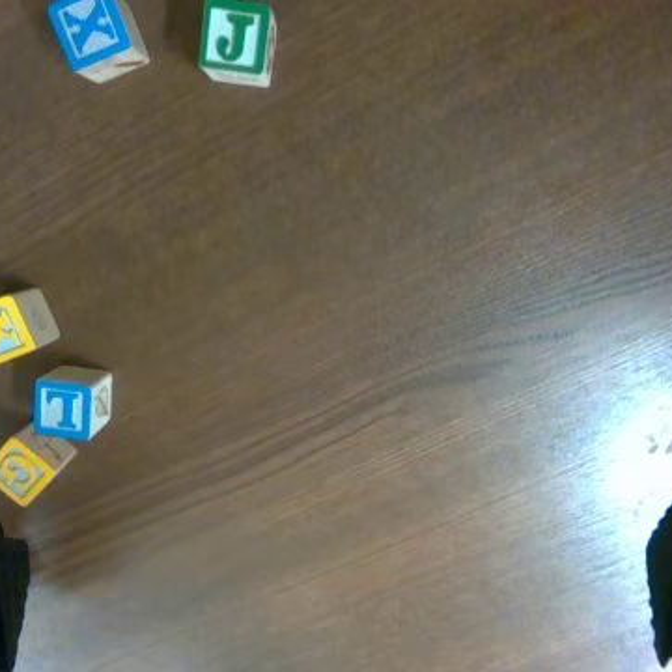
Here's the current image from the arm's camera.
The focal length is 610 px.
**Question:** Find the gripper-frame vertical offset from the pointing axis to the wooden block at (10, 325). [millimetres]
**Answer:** down by 52 mm

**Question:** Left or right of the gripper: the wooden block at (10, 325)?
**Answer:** left

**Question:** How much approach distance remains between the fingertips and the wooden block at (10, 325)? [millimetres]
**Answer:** 208 mm

